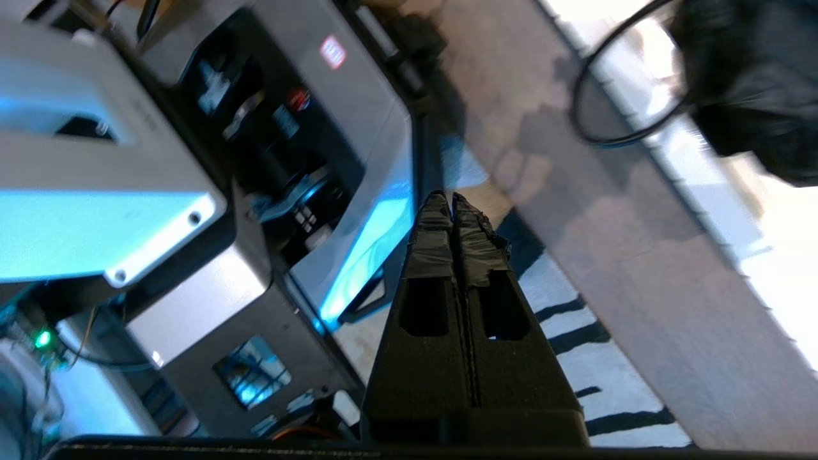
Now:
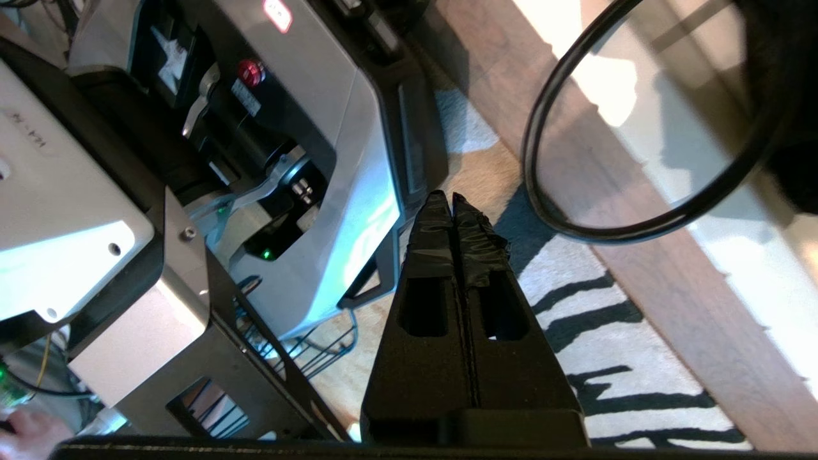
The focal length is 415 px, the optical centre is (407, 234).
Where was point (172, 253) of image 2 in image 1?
[241, 226]
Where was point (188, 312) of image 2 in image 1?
[251, 276]
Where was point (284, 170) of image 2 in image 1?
[303, 190]
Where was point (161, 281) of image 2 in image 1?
[232, 247]
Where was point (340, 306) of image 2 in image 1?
[340, 321]
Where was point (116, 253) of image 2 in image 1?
[194, 222]
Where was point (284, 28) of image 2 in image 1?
[336, 65]
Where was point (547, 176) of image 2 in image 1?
[529, 209]
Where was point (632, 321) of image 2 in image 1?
[601, 341]
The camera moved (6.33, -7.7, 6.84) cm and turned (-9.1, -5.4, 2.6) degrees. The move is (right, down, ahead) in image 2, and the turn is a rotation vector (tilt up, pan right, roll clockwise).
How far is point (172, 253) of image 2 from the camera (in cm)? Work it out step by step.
Match in image 1: (241, 226)
Lens distortion: small
Without the rotation = (241, 226) rotated by (9.1, 5.4, -2.6) degrees = (281, 167)
Parallax in x = 281 - 172 = 109 px
Pixels from centre = 281 - 407 = -126 px
Depth = (focal length · move right - pixels from centre · move ahead) / parallax = (415 · 6.33 - (-126) · 6.84) / 109 = (2626.95 - (-861.84)) / 109 = 3488.79 / 109 = 32.0 cm
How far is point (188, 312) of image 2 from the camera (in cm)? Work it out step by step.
Match in image 1: (251, 276)
Lens distortion: small
Without the rotation = (251, 276) rotated by (9.1, 5.4, -2.6) degrees = (295, 216)
Parallax in x = 295 - 188 = 107 px
Pixels from centre = 295 - 407 = -112 px
Depth = (focal length · move right - pixels from centre · move ahead) / parallax = (415 · 6.33 - (-112) · 6.84) / 107 = (2626.95 - (-766.08)) / 107 = 3393.03 / 107 = 31.7 cm
